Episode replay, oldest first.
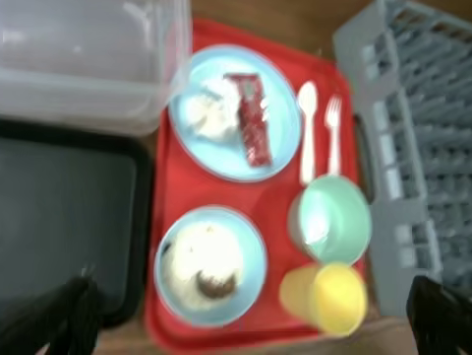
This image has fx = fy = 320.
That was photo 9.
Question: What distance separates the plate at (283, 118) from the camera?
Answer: Roughly 46.0 cm.

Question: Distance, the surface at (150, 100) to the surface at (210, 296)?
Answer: They're about 21.4 cm apart.

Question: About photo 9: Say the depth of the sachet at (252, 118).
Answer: It's 42.8 cm away.

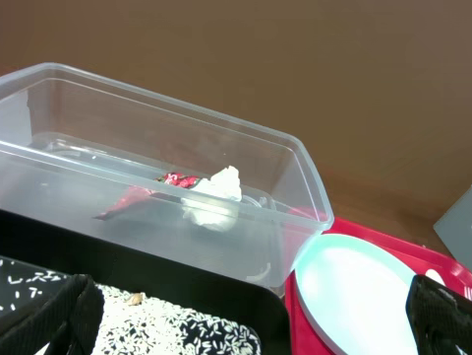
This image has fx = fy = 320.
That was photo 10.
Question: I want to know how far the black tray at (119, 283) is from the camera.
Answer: It's 27.2 cm away.

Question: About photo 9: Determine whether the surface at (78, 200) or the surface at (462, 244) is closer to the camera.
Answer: The surface at (78, 200) sits closer.

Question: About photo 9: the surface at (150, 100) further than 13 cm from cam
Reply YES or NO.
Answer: YES

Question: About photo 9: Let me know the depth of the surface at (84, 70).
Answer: I'd say 37.1 cm.

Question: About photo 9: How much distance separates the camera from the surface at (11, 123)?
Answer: Depth: 30.7 cm.

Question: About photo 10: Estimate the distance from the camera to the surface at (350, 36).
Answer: Roughly 52.0 cm.

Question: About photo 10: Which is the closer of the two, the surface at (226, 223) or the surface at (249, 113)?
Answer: The surface at (226, 223) is closer to the camera.

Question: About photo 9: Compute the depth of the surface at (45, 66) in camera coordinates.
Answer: About 35.6 cm.

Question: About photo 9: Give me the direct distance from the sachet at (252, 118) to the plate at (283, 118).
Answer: My estimate is 5.7 cm.

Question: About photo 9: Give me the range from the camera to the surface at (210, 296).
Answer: Depth: 35.1 cm.

